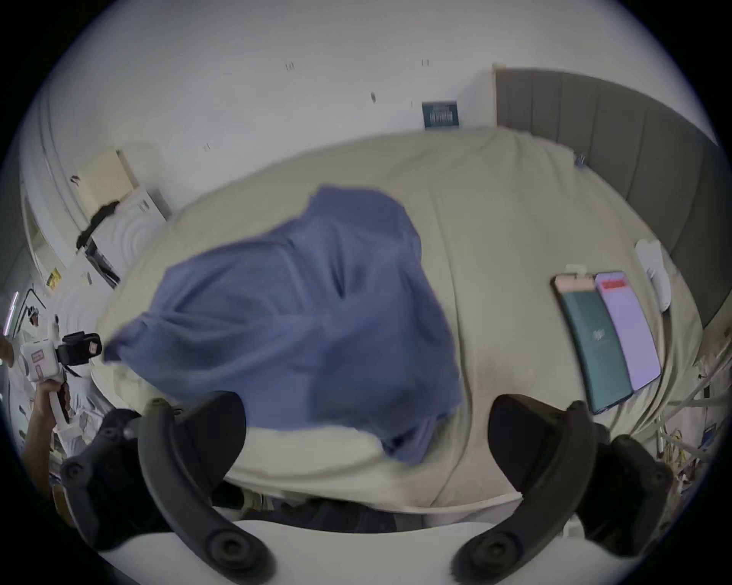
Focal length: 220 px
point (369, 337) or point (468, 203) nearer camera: point (369, 337)
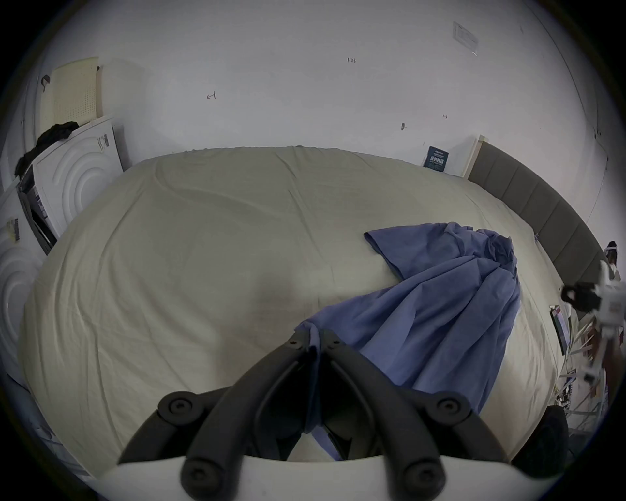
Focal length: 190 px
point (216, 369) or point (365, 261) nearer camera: point (216, 369)
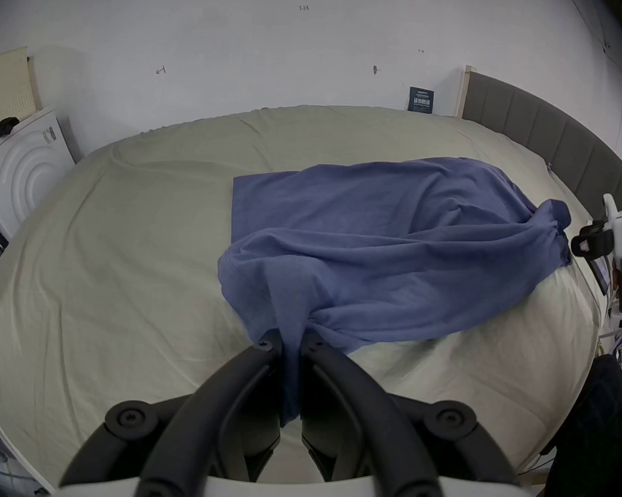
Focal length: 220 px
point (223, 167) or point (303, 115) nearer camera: point (223, 167)
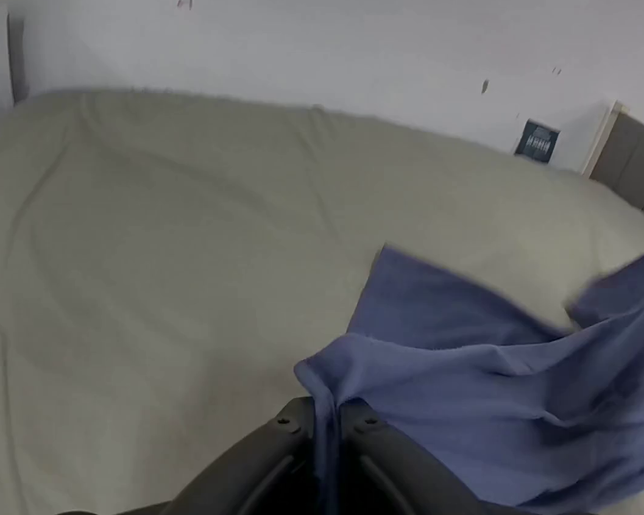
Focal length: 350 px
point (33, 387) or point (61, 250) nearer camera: point (33, 387)
